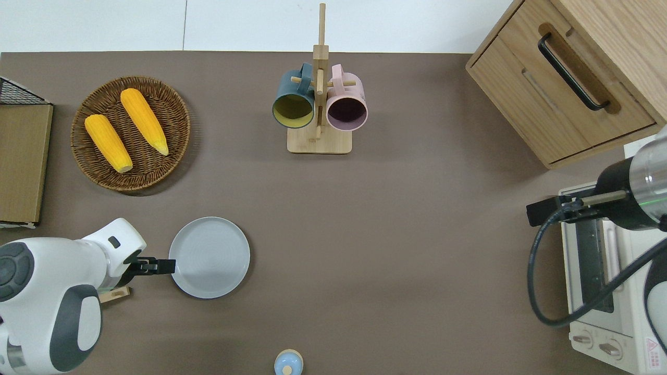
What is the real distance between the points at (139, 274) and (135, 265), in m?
0.045
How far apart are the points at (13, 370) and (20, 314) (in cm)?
7.6
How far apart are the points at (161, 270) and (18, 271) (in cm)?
26.1
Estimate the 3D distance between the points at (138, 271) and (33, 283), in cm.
22.9
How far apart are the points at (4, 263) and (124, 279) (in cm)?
20.8
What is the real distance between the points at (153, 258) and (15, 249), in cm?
27.7
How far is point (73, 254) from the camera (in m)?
0.488
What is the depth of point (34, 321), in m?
0.433
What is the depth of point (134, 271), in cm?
64.1
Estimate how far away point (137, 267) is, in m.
0.647
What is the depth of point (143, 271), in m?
0.664
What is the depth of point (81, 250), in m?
0.508
